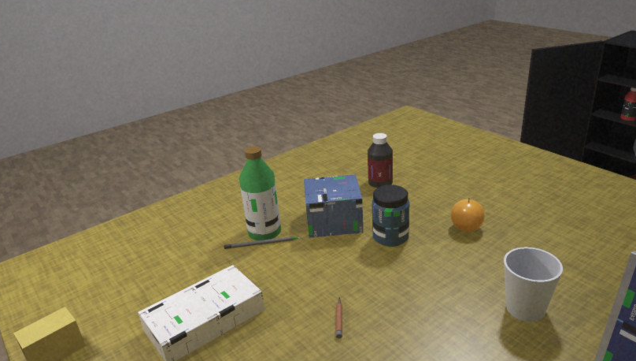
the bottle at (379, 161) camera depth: 44 inches
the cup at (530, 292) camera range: 29 inches
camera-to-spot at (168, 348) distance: 29 inches
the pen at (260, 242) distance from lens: 39 inches
